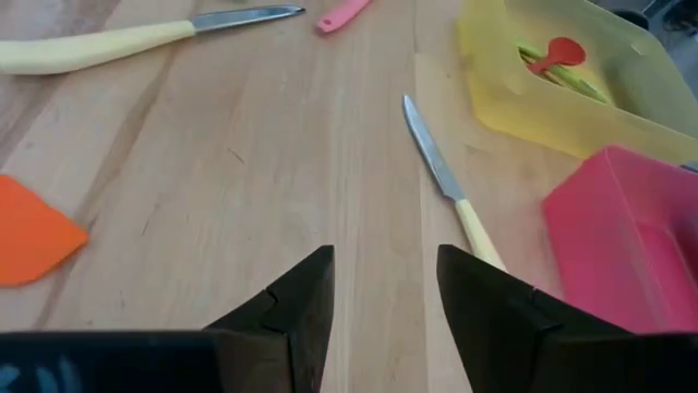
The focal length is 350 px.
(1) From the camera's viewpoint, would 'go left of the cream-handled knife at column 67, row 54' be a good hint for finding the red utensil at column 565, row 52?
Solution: no
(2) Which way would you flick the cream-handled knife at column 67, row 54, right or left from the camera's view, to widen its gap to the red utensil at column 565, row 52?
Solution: left
